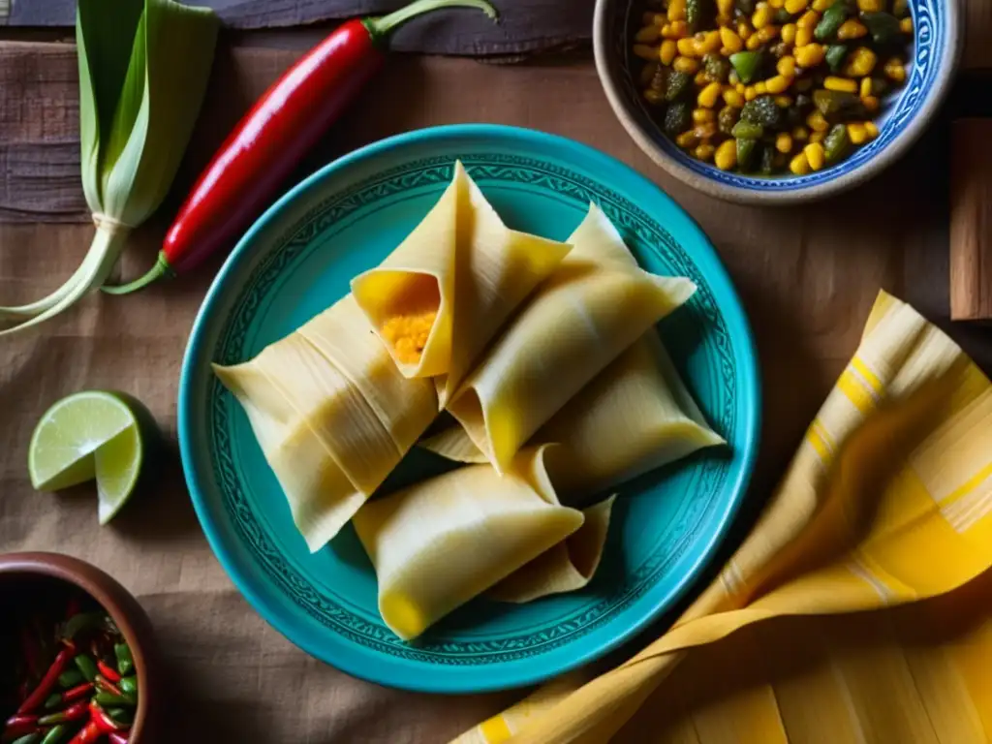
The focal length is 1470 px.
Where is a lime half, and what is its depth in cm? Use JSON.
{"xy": [92, 447], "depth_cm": 65.1}
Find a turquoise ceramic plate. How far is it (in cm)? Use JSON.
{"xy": [322, 272], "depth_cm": 66.3}
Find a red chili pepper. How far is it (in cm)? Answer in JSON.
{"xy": [47, 680], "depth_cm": 63.7}
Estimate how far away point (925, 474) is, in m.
0.653
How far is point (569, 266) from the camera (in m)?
0.631
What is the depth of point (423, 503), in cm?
63.9
